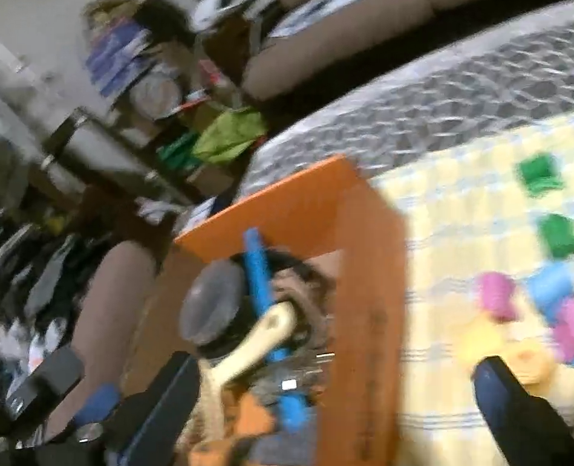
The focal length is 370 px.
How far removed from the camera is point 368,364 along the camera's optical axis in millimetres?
195

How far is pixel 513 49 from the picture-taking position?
1.095ft

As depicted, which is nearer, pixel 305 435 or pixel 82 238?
pixel 305 435

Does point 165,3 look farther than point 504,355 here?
Yes

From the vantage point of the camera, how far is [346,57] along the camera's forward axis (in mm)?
903

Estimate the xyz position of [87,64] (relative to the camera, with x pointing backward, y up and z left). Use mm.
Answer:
(-1589, 866, 1058)

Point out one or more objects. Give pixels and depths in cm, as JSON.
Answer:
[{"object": "orange cardboard box", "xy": [370, 334], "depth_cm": 20.5}]

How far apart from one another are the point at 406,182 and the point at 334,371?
222 millimetres

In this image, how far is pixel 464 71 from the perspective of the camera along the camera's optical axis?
14.75 inches

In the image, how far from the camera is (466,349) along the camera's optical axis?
0.615ft

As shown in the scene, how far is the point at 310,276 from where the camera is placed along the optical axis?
0.300 meters

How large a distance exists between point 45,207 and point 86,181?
17.29 inches

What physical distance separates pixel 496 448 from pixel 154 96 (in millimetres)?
1735

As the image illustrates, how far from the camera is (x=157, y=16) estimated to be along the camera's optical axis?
4.708ft

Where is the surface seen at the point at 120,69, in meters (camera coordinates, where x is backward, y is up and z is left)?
(-1.538, 0.781, 0.817)

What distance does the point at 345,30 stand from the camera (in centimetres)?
85.1

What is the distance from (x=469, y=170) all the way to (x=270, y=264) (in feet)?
0.625

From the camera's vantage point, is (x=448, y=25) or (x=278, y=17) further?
(x=278, y=17)
